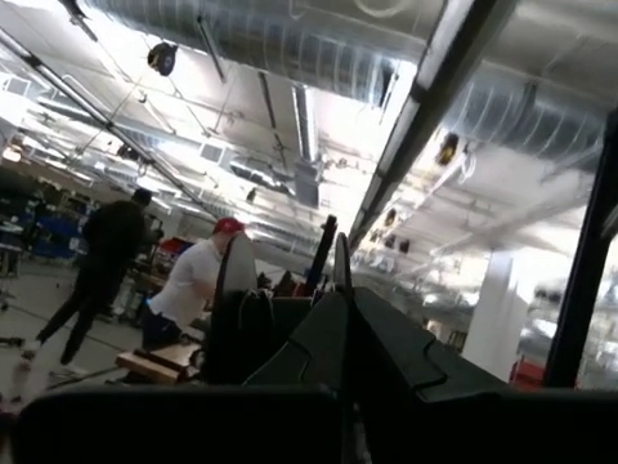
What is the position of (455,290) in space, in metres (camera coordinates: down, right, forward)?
(0.798, 1.988, 5.649)

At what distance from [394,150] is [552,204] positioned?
2048mm

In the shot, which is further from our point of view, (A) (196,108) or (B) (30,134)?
(B) (30,134)

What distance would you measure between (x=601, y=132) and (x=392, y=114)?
47.75 inches

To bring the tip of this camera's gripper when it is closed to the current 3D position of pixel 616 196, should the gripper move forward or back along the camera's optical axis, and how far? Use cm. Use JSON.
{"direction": "forward", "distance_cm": 55.4}

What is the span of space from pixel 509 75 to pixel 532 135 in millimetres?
387

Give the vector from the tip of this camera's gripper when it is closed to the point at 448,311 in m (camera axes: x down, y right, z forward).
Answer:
(1.050, 1.875, 5.493)

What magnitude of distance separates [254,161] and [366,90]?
3.113m

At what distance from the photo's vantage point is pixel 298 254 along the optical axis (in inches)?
223.33

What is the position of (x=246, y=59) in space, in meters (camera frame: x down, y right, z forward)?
(-1.163, -0.422, 2.827)

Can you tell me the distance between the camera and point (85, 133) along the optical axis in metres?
5.558

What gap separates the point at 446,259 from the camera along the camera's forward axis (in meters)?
5.737

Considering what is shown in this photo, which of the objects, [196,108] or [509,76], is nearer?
[509,76]

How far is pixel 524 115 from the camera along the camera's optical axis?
2.430 m

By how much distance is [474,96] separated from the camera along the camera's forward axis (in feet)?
7.977

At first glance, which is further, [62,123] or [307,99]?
[62,123]

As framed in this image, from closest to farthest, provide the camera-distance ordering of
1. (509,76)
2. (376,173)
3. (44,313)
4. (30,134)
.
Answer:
(509,76), (376,173), (44,313), (30,134)

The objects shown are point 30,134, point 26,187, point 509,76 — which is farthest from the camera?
point 30,134

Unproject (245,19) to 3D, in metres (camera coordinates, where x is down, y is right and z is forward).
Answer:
(-1.294, -0.389, 2.549)

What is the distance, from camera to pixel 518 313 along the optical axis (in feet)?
16.335

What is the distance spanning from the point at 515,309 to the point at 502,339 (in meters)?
0.390

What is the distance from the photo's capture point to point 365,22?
2446 mm

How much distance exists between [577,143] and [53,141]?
19.177ft

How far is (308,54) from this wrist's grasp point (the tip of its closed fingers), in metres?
2.709

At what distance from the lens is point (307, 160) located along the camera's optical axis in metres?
4.790

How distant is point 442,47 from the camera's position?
1551 mm

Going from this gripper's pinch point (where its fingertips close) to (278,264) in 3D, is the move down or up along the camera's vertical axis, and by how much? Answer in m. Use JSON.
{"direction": "down", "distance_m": 0.426}
